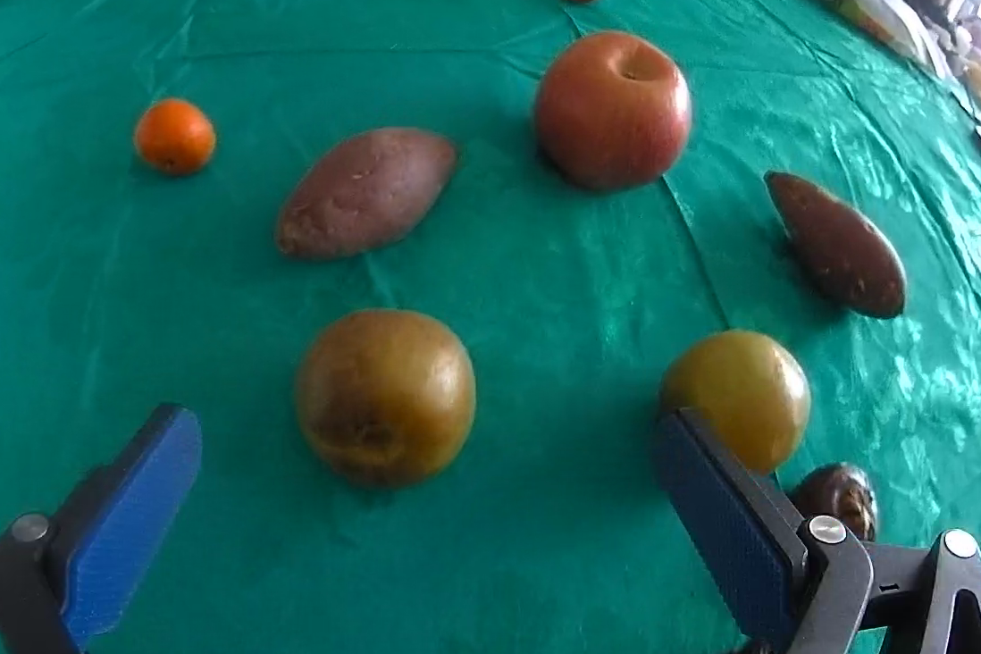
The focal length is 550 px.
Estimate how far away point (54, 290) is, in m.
0.179
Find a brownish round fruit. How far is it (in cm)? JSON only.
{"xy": [384, 393], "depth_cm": 12.8}
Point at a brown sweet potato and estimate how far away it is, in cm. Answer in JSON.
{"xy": [364, 196], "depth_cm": 17.7}
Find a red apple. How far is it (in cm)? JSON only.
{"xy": [612, 103], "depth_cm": 19.6}
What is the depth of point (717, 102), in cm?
28.9
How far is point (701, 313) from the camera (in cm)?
19.9
